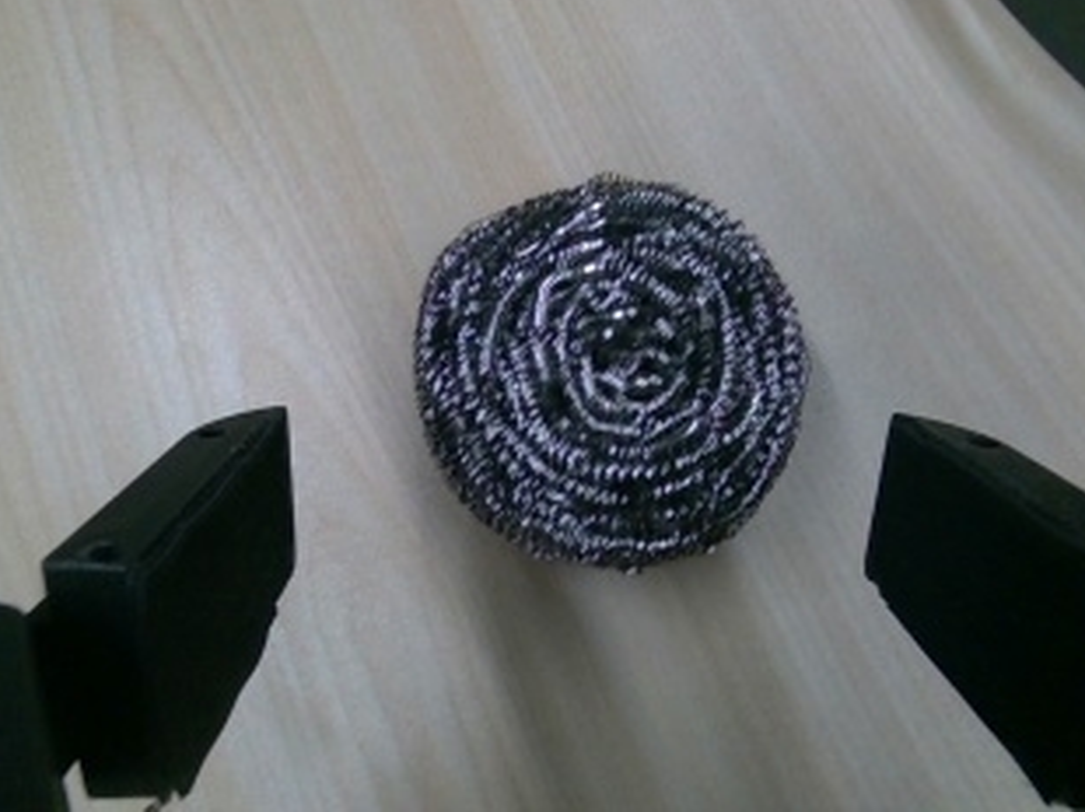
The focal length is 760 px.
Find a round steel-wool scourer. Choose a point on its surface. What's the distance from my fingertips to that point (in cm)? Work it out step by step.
Where the fingertips would meet: at (566, 435), depth ≈ 11.2 cm
Round steel-wool scourer: at (614, 348), depth ≈ 10.8 cm
Ahead = object depth - fingertip depth = 10.8 - 11.2 = -0.4 cm
Right of the fingertips ≈ 0.6 cm
Down from the fingertips ≈ -1.3 cm
Total distance = √(ahead² + right² + down²) = √((-0.4)² + 0.6² + (-1.3)²) = 1.5 cm
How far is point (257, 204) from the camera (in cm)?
15.6
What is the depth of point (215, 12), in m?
0.16
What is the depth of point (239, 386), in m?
0.15
